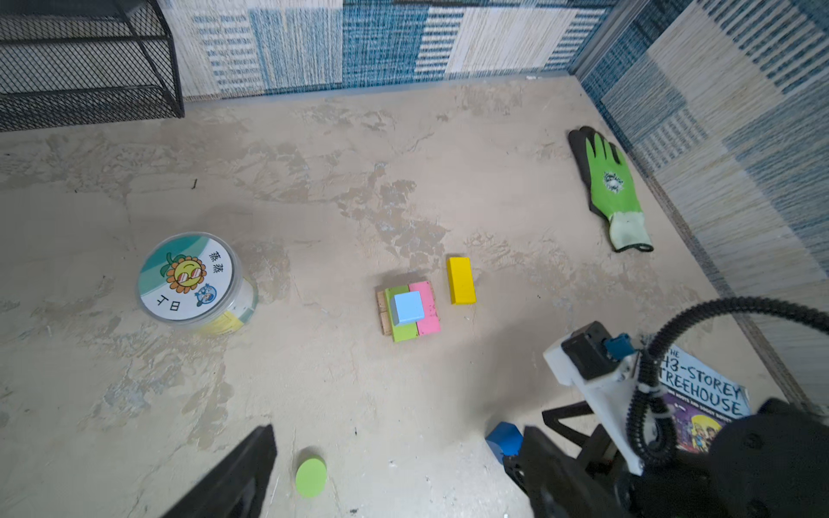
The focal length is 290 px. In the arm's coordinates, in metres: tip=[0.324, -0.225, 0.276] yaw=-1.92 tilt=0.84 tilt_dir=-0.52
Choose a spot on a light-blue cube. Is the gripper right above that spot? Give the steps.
Light-blue cube: pixel (409, 307)
Spot straight below the gripper: (352, 382)
Gap right in the image ≈ 0.056 m
Gap up in the image ≈ 0.074 m
Image right, in the arm's axes = (cos(yaw), sin(yaw)) = (cos(-1.92), sin(-1.92)) = (-0.342, -0.940)
Image up, in the arm's axes = (-sin(yaw), cos(yaw)) = (0.940, -0.342)
Move = gap right · image right + gap up · image up = 0.056 · (-0.342, -0.940) + 0.074 · (0.940, -0.342) = (0.050, -0.078) m
Goal = tip + move = (0.324, -0.225) + (0.050, -0.078) = (0.374, -0.303) m
Distance to move = √(0.050² + (-0.078)²) = 0.093 m
Lined up (within 0.02 m)? 0.093 ≥ 0.02, so no
